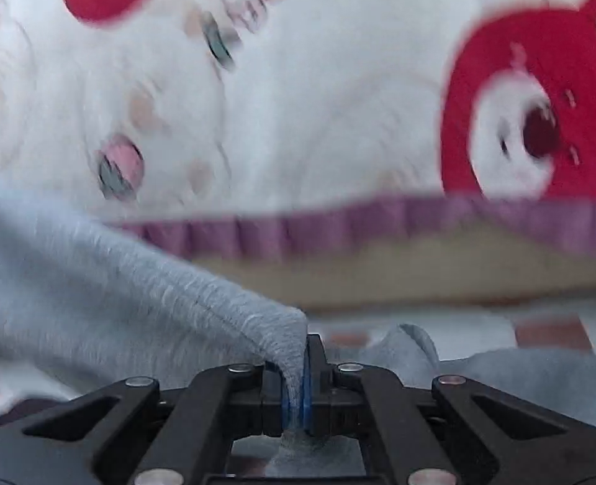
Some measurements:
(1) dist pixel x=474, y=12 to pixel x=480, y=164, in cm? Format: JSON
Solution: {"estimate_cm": 12.7}
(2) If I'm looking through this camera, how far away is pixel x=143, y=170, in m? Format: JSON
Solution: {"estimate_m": 0.456}
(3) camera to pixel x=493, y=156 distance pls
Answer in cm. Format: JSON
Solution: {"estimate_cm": 33.9}
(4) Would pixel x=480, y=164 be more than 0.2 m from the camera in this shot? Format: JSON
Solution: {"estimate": true}
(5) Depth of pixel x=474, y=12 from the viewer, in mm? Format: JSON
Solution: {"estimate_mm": 313}
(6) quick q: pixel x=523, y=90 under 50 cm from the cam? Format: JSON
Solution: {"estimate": true}
